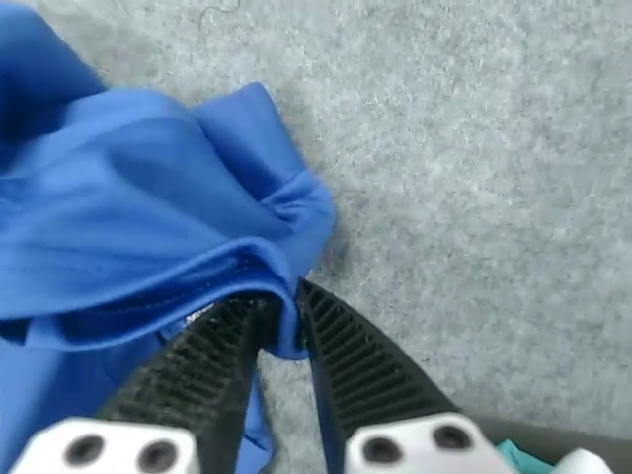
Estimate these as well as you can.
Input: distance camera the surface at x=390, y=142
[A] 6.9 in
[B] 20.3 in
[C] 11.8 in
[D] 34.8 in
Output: [A] 6.9 in
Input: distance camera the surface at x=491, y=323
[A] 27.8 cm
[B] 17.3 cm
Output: [B] 17.3 cm
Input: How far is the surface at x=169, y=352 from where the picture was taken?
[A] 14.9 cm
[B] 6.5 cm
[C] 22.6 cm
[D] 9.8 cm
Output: [D] 9.8 cm
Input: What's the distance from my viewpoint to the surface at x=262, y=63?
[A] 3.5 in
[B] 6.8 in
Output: [B] 6.8 in
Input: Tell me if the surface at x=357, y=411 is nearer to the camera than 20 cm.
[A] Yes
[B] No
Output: [A] Yes
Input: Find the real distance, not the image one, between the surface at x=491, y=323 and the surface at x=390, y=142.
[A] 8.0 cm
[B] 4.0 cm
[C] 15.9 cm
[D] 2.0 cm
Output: [A] 8.0 cm
